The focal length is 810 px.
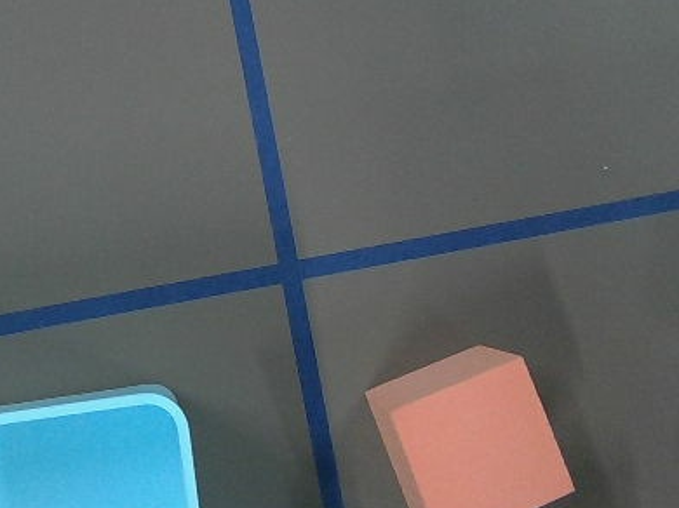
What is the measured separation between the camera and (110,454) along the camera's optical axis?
1.268 ft

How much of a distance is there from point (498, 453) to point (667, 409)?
122mm

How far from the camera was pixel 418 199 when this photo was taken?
0.41 meters

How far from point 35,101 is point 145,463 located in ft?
0.61

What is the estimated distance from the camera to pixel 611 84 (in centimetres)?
43.0

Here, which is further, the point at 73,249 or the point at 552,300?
the point at 552,300

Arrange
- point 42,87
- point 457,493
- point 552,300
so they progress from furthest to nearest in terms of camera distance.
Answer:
point 552,300 → point 42,87 → point 457,493

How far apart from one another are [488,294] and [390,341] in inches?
2.16

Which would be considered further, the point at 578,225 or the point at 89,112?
the point at 578,225

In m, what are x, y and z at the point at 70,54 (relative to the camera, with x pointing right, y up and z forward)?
(-0.134, 0.099, 0.387)

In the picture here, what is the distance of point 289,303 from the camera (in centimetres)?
40.2

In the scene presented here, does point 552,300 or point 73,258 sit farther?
point 552,300

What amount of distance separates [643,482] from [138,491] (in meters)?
0.25

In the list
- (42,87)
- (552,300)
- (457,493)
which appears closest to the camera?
(457,493)

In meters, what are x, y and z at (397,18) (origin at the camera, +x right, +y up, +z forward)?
(0.030, 0.121, 0.413)

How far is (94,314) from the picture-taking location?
387mm

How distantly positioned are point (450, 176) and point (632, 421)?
15.3 cm

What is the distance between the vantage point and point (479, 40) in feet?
1.38

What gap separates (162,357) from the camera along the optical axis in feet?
1.29

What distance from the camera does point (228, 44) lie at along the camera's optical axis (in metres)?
0.40

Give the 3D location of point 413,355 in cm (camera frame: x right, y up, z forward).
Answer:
(3.6, -5.0, 41.1)

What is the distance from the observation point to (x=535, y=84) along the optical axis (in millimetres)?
424

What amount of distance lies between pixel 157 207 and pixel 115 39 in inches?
3.46
